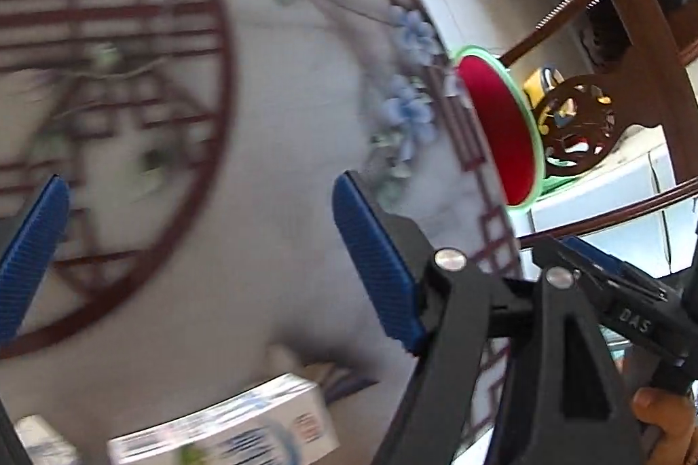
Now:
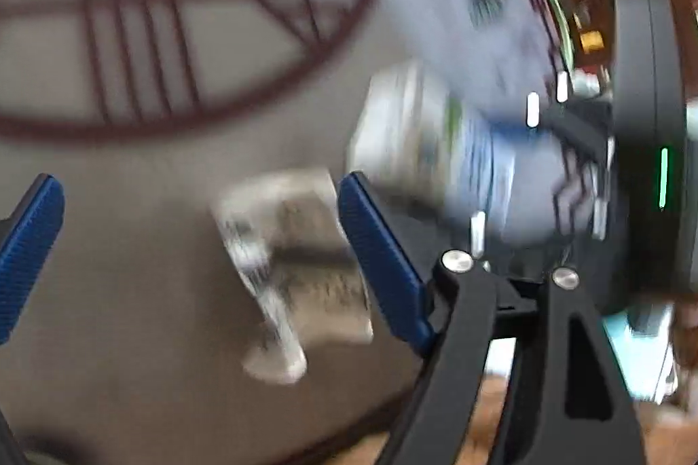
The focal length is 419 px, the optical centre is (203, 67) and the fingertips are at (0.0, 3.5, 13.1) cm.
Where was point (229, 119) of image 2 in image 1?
[5, 361]
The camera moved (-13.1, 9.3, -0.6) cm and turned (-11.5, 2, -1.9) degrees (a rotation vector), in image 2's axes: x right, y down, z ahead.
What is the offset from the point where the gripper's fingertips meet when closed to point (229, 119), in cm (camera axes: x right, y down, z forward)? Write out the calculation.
Same point in image 1: (5, 361)
Lens distortion: too large to triangulate
Depth by eye: about 19.8 cm
Right of the camera = (x - centre x) * depth / focal length = (229 - 203) * 19.8 / 419 = 1.2 cm
Down from the camera = (y - centre y) * depth / focal length = (119 - 67) * 19.8 / 419 = 2.5 cm
From the fingertips = (right, down, depth) - fingertips = (1.2, 2.5, 19.8) - (0.0, 3.5, 13.1) = (1.2, -1.0, 6.7) cm
Is that point where the fingertips would close? no
